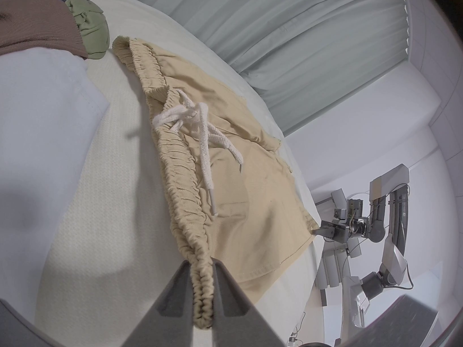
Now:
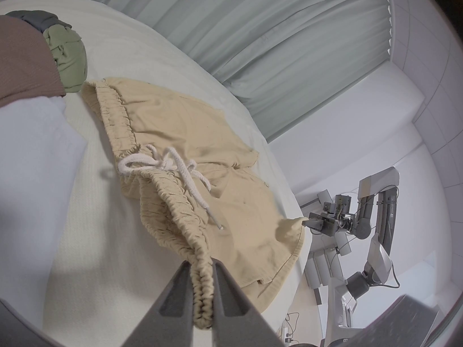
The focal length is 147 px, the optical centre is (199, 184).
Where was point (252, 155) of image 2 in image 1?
[274, 140]
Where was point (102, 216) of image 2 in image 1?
[124, 184]
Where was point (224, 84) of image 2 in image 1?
[241, 75]
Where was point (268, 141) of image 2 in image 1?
[285, 135]
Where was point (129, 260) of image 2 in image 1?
[155, 239]
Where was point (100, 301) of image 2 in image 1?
[116, 292]
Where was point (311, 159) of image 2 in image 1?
[327, 156]
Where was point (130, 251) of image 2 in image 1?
[156, 228]
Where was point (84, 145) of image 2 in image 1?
[106, 105]
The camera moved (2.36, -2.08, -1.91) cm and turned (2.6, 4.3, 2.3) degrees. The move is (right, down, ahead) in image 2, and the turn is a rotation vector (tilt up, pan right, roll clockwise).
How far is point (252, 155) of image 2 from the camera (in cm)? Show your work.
Same point in image 1: (274, 140)
Lens distortion: too large to triangulate
Depth by eye ≈ 41.5 cm
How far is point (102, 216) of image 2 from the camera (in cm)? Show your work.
Same point in image 1: (124, 184)
Lens distortion: too large to triangulate
Depth by eye ≈ 11.1 cm
